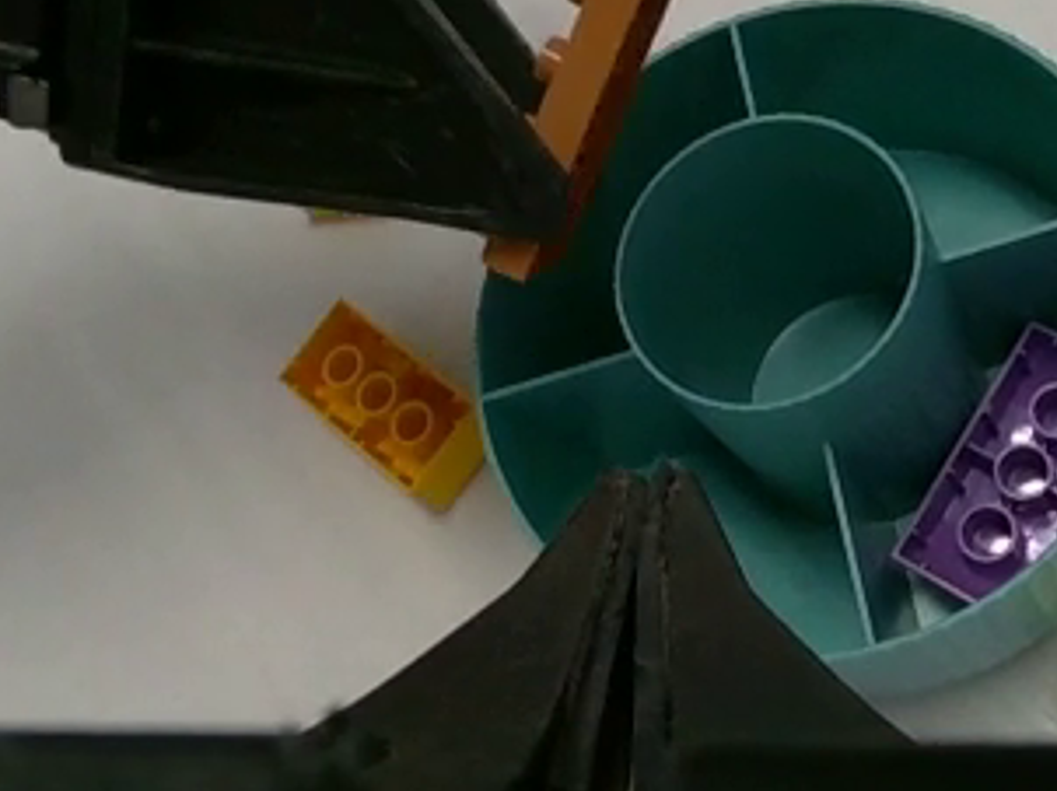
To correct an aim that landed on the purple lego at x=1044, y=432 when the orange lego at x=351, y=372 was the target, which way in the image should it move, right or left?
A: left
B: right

A

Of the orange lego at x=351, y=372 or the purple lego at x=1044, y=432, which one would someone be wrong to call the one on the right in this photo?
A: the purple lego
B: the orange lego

B

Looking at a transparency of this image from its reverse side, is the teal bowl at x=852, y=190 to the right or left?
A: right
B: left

B

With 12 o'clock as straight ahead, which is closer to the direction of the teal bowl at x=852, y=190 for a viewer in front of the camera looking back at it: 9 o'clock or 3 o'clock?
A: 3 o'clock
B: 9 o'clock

B

